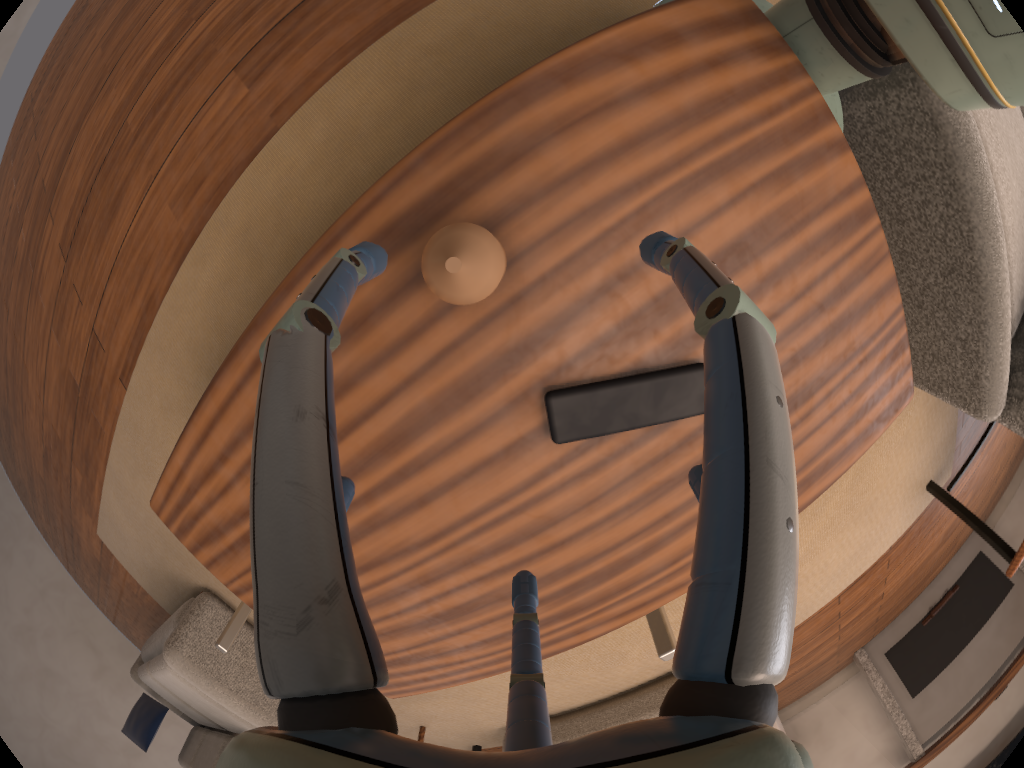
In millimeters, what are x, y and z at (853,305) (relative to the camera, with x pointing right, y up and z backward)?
(453, 104, -343)

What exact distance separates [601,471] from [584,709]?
6.186 feet

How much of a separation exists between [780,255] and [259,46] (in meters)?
1.249

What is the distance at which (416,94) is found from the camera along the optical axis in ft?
2.027

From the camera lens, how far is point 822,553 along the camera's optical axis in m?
1.079

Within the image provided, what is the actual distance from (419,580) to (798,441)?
1.877 ft

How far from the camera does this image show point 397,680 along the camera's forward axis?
0.605 m

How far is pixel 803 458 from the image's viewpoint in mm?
417

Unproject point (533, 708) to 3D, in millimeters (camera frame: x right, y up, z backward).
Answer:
(7, -112, -95)

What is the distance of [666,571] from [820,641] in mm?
2461

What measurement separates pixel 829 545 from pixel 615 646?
999 mm

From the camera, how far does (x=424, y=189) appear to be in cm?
31.6

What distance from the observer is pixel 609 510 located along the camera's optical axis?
0.435 m

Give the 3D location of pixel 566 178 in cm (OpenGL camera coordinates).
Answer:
(5.1, 19.3, -31.3)

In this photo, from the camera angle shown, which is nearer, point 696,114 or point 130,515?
point 696,114

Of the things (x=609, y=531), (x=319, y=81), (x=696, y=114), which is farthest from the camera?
(x=319, y=81)

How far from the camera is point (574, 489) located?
424 millimetres

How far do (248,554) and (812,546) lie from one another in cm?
178.5

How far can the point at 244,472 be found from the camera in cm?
42.6

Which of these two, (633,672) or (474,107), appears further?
(633,672)

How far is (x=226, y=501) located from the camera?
1.464 ft

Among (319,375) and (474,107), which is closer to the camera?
(319,375)

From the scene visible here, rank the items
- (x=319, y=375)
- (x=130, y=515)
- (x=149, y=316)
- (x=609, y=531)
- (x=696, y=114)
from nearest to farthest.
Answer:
(x=319, y=375) → (x=696, y=114) → (x=609, y=531) → (x=149, y=316) → (x=130, y=515)
